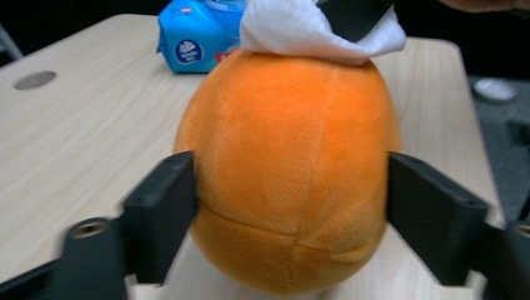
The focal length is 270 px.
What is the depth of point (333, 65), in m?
0.100
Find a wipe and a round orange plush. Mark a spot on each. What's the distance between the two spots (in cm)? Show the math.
Wipe: pixel (285, 28), depth ≈ 10.3 cm
Round orange plush: pixel (289, 133), depth ≈ 7.7 cm
Difference in the image plane ≈ 4.2 cm
Depth difference = 10.3 - 7.7 = 2.6 cm
Total distance = √(difference in the image plane² + depth difference²) = √(4.2² + 2.6²) = 4.9 cm
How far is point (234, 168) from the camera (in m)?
0.080
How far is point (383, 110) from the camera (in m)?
0.091
